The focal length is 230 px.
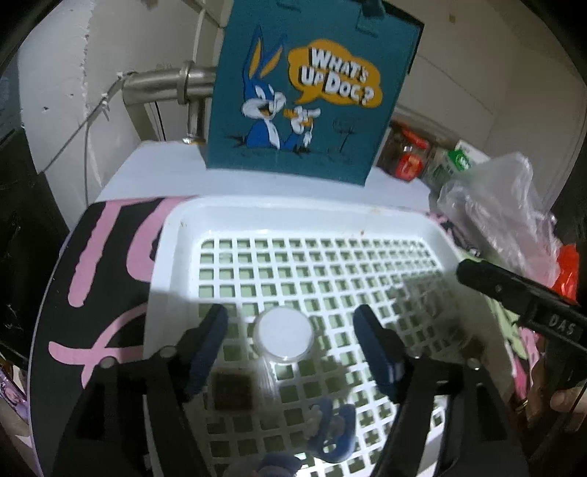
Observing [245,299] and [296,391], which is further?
[245,299]

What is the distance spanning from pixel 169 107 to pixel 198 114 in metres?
0.220

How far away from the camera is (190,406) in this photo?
9.7 cm

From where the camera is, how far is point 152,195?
0.750 feet

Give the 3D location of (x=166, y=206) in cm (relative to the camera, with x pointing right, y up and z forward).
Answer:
(-13.1, 4.3, 20.9)

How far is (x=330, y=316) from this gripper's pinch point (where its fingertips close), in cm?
4.8

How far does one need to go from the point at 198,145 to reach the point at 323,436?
0.406 m

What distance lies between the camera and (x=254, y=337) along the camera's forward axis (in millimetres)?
133

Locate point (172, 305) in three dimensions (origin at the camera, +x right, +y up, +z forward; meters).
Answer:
(-0.073, -0.035, 0.122)

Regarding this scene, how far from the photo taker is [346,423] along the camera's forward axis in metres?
0.095

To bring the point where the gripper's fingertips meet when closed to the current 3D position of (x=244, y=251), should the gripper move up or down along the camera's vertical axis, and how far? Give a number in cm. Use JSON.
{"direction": "up", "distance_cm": 3.1}

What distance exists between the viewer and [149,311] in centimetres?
10.9

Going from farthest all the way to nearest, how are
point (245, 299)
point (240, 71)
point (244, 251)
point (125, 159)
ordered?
point (125, 159)
point (240, 71)
point (244, 251)
point (245, 299)

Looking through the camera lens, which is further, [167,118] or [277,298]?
[167,118]

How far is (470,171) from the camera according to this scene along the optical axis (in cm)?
31.6

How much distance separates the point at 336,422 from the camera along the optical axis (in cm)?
9.5

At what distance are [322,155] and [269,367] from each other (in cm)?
29.5

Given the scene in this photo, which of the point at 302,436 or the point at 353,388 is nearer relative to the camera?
the point at 302,436

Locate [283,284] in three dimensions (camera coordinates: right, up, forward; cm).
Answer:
(-0.6, -2.9, 17.4)

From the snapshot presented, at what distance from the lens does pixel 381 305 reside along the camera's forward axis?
0.590 feet

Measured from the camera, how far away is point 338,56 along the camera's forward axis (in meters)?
0.217

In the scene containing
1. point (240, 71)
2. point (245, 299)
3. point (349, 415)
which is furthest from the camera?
point (240, 71)

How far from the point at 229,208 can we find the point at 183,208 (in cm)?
4.0

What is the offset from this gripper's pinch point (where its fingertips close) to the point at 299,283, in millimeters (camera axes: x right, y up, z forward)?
(7, 6, 48)

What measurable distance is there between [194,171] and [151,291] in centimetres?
21.4

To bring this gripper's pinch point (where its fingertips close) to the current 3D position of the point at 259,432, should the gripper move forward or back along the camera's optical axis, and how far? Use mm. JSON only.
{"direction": "back", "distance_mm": 33}

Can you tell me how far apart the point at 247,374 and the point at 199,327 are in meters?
0.055
